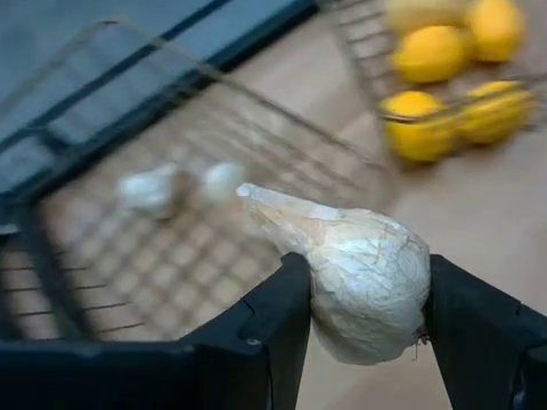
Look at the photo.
Can you estimate how long the yellow lemon located at 430,57 is in centimeters? Format: JSON
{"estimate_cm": 7.2}
What is the true 3D distance from the yellow lemon located at 430,57 to the white garlic bulb located at 149,189 in centimeters? Format: JSON
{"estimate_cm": 28.7}
I need the width of the yellow lemon located at 430,57. Answer in centimeters. Format: JSON
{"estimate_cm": 4.9}
Tell me how wide the white garlic bulb located at 149,189 is. Answer in centimeters. Format: JSON
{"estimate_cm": 5.5}
The white garlic bulb located at 149,189 — depth in centimeters? Format: JSON
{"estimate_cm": 33.2}
